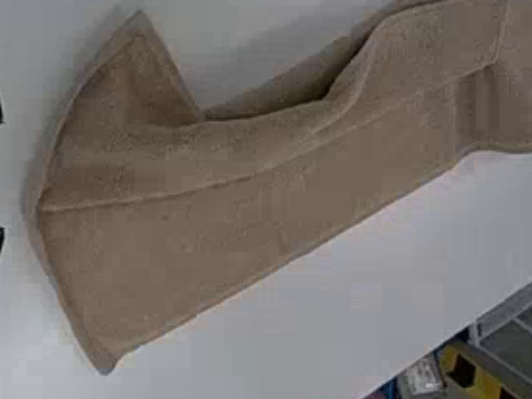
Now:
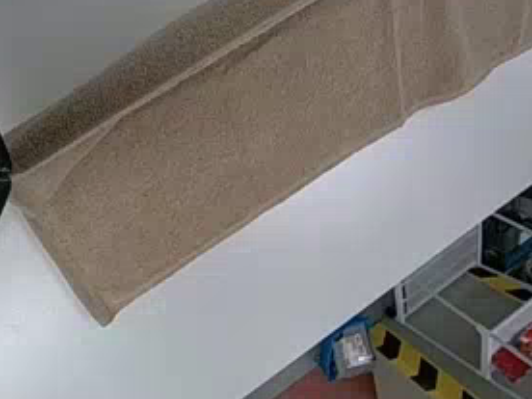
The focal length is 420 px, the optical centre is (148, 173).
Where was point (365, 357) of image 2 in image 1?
[433, 384]
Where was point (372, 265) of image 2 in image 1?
[427, 312]
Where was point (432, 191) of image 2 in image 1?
[499, 229]
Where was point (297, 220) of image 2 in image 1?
[333, 268]
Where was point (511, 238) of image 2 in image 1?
out of view
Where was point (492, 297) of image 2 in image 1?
out of view
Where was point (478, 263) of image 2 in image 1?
out of view
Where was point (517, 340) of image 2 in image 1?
out of view
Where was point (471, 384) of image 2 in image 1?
out of view
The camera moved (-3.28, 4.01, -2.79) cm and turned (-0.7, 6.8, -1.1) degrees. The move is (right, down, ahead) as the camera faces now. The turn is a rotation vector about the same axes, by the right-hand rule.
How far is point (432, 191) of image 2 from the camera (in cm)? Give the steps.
Same point in image 1: (499, 229)
Lens distortion: small
With the camera's turn undone = (499, 229) rotated by (0.7, -6.8, 1.1) degrees = (420, 225)
Disparity in y = 225 - 191 = 34 px
Pixels from centre = 225 - 173 = 52 px
Depth = (focal length * move down - pixels from centre * move ahead) / disparity = (420 * 4.01 - 52 * (-2.79)) / 34 = (1684.2 - (-145.08)) / 34 = 1829.28 / 34 = 53.8 cm
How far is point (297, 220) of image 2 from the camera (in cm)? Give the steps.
Same point in image 1: (333, 268)
Lens distortion: small
With the camera's turn undone = (333, 268) rotated by (0.7, -6.8, 1.1) degrees = (274, 262)
Disparity in y = 262 - 220 = 42 px
Pixels from centre = 262 - 173 = 89 px
Depth = (focal length * move down - pixels from centre * move ahead) / disparity = (420 * 4.01 - 89 * (-2.79)) / 42 = (1684.2 - (-248.31)) / 42 = 1932.51 / 42 = 46.0 cm
